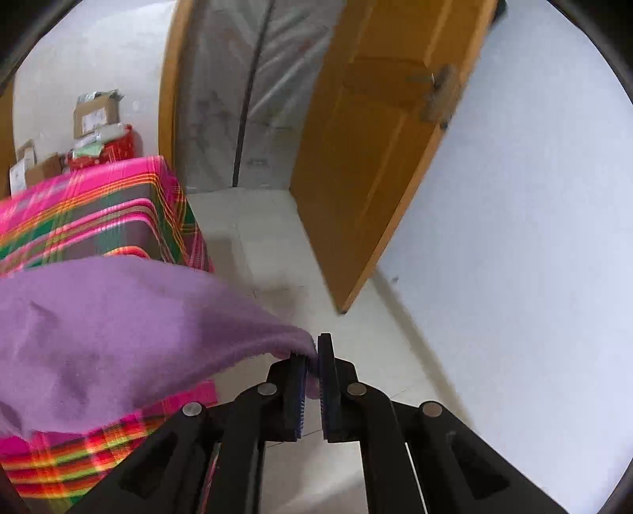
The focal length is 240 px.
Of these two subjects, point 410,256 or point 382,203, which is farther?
point 410,256

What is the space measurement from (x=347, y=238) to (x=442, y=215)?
395 millimetres

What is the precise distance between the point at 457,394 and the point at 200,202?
1.706m

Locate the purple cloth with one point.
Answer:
[99,336]

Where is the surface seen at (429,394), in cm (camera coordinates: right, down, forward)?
(49.0, 49.9, 86.8)

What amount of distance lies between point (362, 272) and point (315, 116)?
97.2 centimetres

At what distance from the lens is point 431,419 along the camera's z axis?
6.1 cm

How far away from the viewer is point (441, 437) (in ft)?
0.170

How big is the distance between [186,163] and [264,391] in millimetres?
1551

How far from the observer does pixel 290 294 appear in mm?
1076

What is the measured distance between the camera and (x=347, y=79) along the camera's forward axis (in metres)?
0.813

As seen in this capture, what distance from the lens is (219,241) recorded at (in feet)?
3.865

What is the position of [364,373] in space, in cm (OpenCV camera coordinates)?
(20.0, 38.2, 89.3)

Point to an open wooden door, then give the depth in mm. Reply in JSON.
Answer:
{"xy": [376, 158], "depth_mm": 738}

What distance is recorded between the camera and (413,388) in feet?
2.882

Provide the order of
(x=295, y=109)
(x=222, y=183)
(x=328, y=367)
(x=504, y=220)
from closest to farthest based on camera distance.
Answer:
(x=328, y=367) → (x=504, y=220) → (x=295, y=109) → (x=222, y=183)

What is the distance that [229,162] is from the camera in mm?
1352

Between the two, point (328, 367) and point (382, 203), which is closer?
point (328, 367)

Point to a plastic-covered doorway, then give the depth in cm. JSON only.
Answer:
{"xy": [245, 99], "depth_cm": 106.5}

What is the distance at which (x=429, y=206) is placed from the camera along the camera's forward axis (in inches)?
34.35
